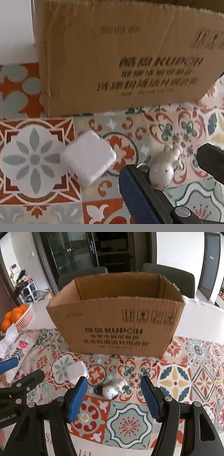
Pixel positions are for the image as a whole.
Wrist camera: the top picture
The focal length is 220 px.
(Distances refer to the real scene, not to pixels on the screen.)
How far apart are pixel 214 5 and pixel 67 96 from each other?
23.5 centimetres

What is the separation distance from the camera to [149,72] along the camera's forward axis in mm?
224

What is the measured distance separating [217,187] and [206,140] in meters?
0.066

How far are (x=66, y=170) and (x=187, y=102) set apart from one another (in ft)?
0.667

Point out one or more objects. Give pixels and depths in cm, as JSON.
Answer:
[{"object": "white square charger block", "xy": [90, 162], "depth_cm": 20.8}, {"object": "open cardboard box", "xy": [135, 52], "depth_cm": 19.2}]

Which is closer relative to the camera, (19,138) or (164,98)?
(19,138)

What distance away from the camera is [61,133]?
0.248 m

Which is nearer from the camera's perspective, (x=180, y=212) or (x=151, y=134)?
(x=180, y=212)

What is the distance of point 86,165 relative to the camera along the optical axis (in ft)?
0.673

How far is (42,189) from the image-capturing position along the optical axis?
0.685 ft

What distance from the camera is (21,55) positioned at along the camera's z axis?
296mm

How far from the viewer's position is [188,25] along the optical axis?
17.9 cm

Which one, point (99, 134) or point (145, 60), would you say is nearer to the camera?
point (145, 60)

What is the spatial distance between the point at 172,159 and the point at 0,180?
0.614ft

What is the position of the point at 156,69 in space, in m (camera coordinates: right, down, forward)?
(0.047, -0.043, 0.222)

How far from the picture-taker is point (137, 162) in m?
0.251

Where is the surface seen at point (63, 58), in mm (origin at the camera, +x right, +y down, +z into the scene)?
(-38, -44, 173)

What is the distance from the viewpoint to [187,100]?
31.1cm
